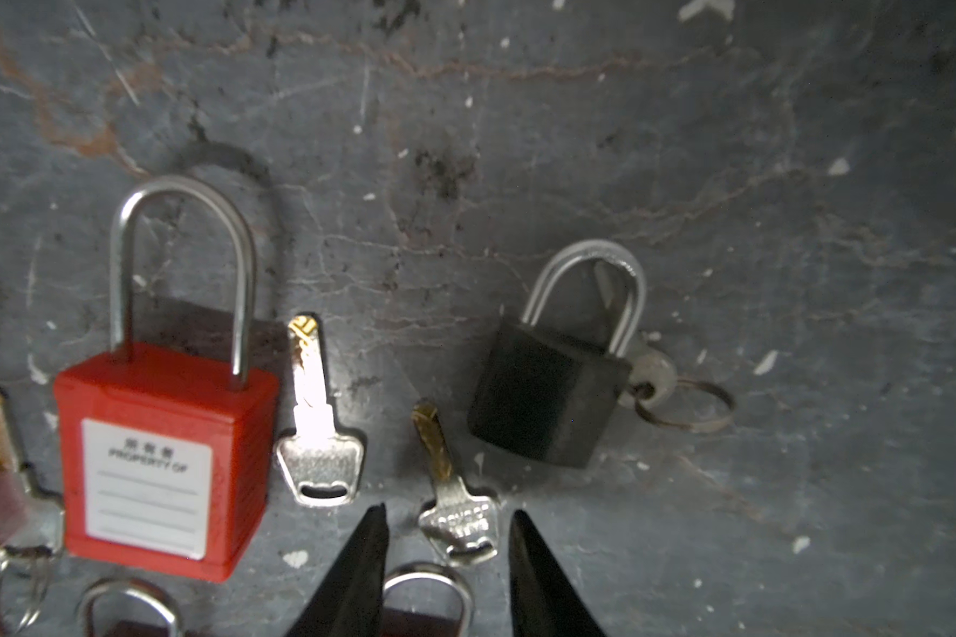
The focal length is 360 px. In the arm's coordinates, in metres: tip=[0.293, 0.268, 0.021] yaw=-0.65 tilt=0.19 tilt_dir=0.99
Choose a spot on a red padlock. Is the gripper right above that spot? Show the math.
Red padlock: at (166, 418)
Where the gripper would land: (444, 492)
Offset right in the picture ≈ -0.058 m
Offset up in the picture ≈ 0.035 m
Picture right, in the arm's axes = (cos(yaw), sin(yaw)) = (cos(-0.65), sin(-0.65)) = (0.796, -0.605)
Picture up, in the arm's axes = (-sin(yaw), cos(yaw)) = (0.605, 0.796)
Move = offset right × picture right + offset up × picture up = -0.058 × (0.796, -0.605) + 0.035 × (0.605, 0.796) = (-0.025, 0.063) m
Target = tip + move = (0.293, 0.268) + (-0.025, 0.063) = (0.268, 0.331) m
Length of the move = √((-0.025)² + 0.063²) = 0.068 m
Lined up (within 0.02 m)? 0.068 ≥ 0.02, so no
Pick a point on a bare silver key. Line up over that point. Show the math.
Bare silver key: at (317, 454)
Where the gripper would land: (444, 492)
Offset right in the picture ≈ -0.035 m
Offset up in the picture ≈ 0.013 m
Picture right, in the arm's axes = (cos(yaw), sin(yaw)) = (cos(-0.65), sin(-0.65)) = (0.796, -0.605)
Picture up, in the arm's axes = (-sin(yaw), cos(yaw)) = (0.605, 0.796)
Move = offset right × picture right + offset up × picture up = -0.035 × (0.796, -0.605) + 0.013 × (0.605, 0.796) = (-0.020, 0.032) m
Target = tip + move = (0.293, 0.268) + (-0.020, 0.032) = (0.273, 0.300) m
Length of the move = √((-0.020)² + 0.032²) = 0.038 m
Lined up before moving (within 0.02 m)? 0.038 ≥ 0.02, so no
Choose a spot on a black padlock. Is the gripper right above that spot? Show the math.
Black padlock: at (551, 384)
Where the gripper would land: (444, 492)
Offset right in the picture ≈ 0.024 m
Offset up in the picture ≈ 0.038 m
Picture right, in the arm's axes = (cos(yaw), sin(yaw)) = (cos(-0.65), sin(-0.65)) = (0.796, -0.605)
Picture up, in the arm's axes = (-sin(yaw), cos(yaw)) = (0.605, 0.796)
Move = offset right × picture right + offset up × picture up = 0.024 × (0.796, -0.605) + 0.038 × (0.605, 0.796) = (0.042, 0.016) m
Target = tip + move = (0.293, 0.268) + (0.042, 0.016) = (0.335, 0.284) m
Length of the move = √(0.042² + 0.016²) = 0.045 m
Lined up (within 0.02 m)? 0.045 ≥ 0.02, so no
